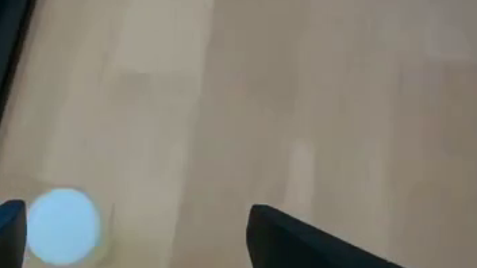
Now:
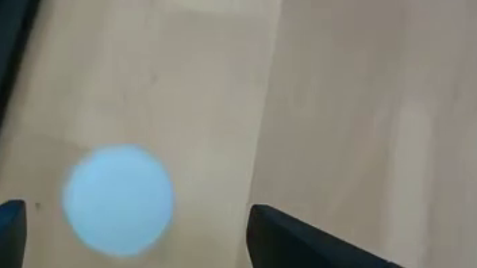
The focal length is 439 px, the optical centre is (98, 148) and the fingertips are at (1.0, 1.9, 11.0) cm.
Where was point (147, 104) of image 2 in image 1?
[98, 149]
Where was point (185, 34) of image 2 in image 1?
[128, 91]
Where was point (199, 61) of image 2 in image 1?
[138, 113]
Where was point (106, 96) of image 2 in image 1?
[67, 143]
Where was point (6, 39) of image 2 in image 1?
out of view
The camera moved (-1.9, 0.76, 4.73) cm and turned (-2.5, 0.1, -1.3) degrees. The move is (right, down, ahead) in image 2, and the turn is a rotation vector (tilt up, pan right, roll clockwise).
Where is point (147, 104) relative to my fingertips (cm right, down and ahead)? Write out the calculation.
Match in image 1: (98, 149)
Lens distortion: small
With the camera's turn undone = (98, 149) rotated by (2.5, -0.1, 1.3) degrees = (97, 130)
Disparity in x = 97 - 147 = -50 px
Pixels from centre = 97 - 98 = -1 px
Depth = (focal length * move right - pixels from centre * move ahead) / disparity = (439 * (-1.9) - (-1) * 4.73) / (-50) = (-834.1 - (-4.73)) / (-50) = -829.37 / (-50) = 16.6 cm
Right of the camera = (x - centre x) * depth / focal length = (147 - 98) * 16.6 / 439 = 1.9 cm
Down from the camera = (y - centre y) * depth / focal length = (104 - 148) * 16.6 / 439 = -1.7 cm
Offset = (right, down, depth) - fingertips = (1.9, -1.7, 16.6) - (1.0, 1.9, 11.0) = (0.9, -3.6, 5.6) cm
Between the fingers? no
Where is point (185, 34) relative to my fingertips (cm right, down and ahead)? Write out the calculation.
Match in image 1: (128, 91)
Lens distortion: small
With the camera's turn undone = (128, 91) rotated by (2.5, -0.1, 1.3) degrees = (129, 72)
Disparity in x = 129 - 185 = -56 px
Pixels from centre = 129 - 98 = 31 px
Depth = (focal length * move right - pixels from centre * move ahead) / disparity = (439 * (-1.9) - 31 * 4.73) / (-56) = (-834.1 - 146.63) / (-56) = -980.73 / (-56) = 17.5 cm
Right of the camera = (x - centre x) * depth / focal length = (185 - 98) * 17.5 / 439 = 3.5 cm
Down from the camera = (y - centre y) * depth / focal length = (34 - 148) * 17.5 / 439 = -4.5 cm
Offset = (right, down, depth) - fingertips = (3.5, -4.5, 17.5) - (1.0, 1.9, 11.0) = (2.5, -6.4, 6.5) cm
Between the fingers? no
